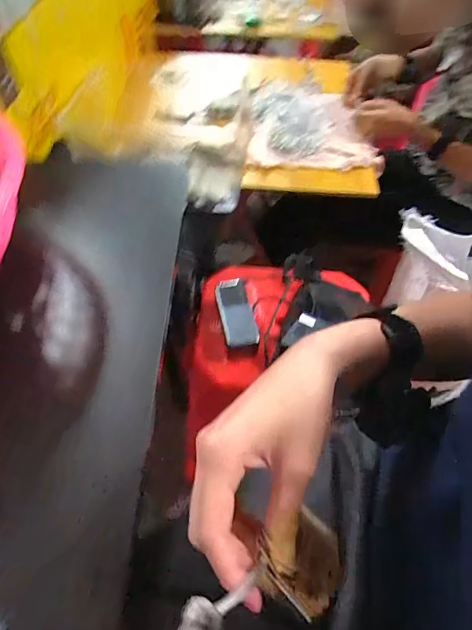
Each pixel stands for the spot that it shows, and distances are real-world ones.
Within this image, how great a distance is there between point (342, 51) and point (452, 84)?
113.2 cm

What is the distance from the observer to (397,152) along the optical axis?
1059 mm

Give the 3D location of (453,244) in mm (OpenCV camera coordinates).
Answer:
(454, -146, 831)

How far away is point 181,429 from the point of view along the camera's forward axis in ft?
3.869

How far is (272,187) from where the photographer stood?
2.750ft

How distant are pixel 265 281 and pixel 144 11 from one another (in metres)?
0.972

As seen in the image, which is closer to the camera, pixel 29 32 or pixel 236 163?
pixel 236 163

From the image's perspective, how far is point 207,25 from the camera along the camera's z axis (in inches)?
54.09

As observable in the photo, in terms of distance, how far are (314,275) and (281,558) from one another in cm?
59.0

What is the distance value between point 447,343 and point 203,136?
2.781ft

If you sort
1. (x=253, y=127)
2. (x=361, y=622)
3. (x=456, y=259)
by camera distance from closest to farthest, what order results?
(x=361, y=622) → (x=456, y=259) → (x=253, y=127)

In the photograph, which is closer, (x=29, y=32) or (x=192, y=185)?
(x=192, y=185)

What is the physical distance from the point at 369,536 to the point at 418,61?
3.703 feet

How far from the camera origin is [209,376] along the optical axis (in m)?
0.653

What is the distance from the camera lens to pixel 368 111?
92.5 centimetres

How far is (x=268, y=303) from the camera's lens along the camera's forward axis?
0.709m

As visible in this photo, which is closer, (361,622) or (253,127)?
(361,622)

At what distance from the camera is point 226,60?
47.66 inches

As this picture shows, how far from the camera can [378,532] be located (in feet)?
1.084

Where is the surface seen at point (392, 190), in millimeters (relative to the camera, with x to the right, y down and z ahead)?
(491, -390, 1250)

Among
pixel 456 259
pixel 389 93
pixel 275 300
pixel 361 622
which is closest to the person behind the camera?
pixel 361 622

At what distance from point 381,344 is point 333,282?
490 millimetres

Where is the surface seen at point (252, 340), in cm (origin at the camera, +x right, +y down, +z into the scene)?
(2.6, 4.0, 64.1)
